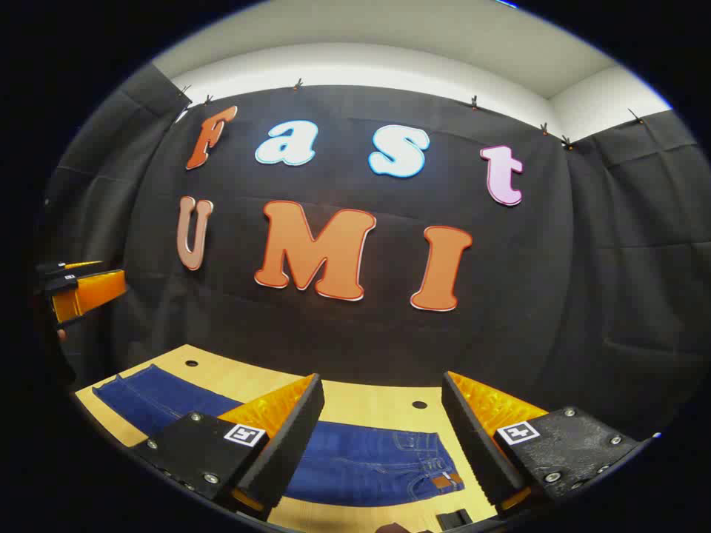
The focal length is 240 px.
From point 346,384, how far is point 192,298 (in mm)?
675

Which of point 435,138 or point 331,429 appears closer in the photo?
point 331,429

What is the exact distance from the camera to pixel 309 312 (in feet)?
2.427

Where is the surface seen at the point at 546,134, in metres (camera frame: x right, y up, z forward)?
(0.946, 0.794, 0.726)

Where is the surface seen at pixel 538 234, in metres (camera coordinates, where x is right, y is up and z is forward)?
(0.714, 0.152, 0.721)

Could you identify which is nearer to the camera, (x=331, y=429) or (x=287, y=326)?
(x=331, y=429)

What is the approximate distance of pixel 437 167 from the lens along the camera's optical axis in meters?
0.729

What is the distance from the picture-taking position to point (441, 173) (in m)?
0.729

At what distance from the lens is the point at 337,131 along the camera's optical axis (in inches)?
29.25

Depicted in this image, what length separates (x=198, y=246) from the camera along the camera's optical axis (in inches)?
28.57

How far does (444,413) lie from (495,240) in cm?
69.5

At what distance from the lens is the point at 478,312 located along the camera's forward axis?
28.86 inches

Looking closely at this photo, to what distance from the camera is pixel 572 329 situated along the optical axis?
653 millimetres

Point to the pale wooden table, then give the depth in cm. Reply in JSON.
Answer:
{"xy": [377, 396], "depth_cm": 68.7}

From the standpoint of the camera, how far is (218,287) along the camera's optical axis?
0.737m

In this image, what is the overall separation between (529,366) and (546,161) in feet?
3.559

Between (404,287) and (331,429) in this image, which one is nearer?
(331,429)

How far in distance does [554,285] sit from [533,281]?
136mm
